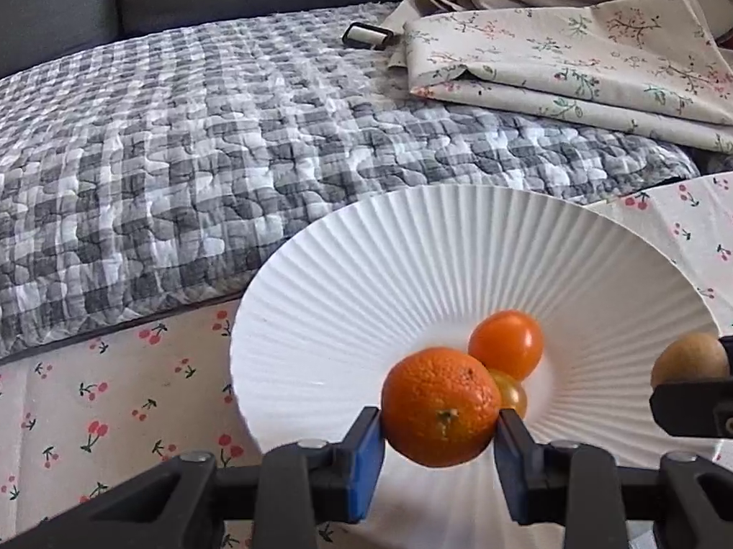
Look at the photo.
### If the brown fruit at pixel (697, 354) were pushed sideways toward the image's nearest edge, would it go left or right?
right

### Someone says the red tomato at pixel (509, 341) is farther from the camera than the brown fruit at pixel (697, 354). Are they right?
yes

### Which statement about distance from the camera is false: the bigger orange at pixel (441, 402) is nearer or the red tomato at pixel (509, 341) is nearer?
the red tomato is nearer

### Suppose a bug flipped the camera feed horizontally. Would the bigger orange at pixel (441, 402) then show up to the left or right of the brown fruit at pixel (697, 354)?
right

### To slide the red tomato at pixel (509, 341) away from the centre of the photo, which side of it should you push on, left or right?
left

